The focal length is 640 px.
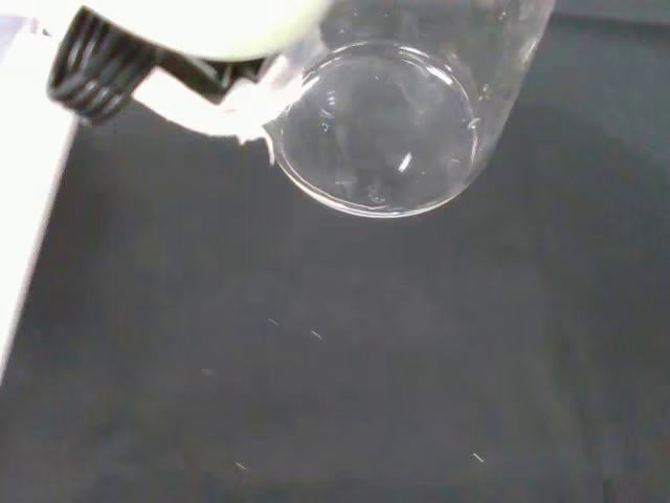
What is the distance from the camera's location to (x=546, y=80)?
1.505 ft

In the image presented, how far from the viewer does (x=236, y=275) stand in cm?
33.8

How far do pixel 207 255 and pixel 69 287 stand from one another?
0.228ft

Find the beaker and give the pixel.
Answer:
(387, 126)

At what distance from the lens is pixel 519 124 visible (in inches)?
16.95

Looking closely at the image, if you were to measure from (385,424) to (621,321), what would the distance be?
0.147 metres

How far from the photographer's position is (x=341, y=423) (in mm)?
299

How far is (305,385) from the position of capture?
1.008 ft

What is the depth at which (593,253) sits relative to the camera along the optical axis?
37.5 cm

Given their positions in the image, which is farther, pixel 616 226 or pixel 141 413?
pixel 616 226

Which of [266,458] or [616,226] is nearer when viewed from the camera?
[266,458]

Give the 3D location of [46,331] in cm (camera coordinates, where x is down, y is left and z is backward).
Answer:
(3.8, 13.9, -30.8)

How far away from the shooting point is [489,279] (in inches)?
14.01

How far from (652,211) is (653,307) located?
72mm

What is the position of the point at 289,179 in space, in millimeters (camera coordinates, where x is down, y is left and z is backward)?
(-44, 29, -382)

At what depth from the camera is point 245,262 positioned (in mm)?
343

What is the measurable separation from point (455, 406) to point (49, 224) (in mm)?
230
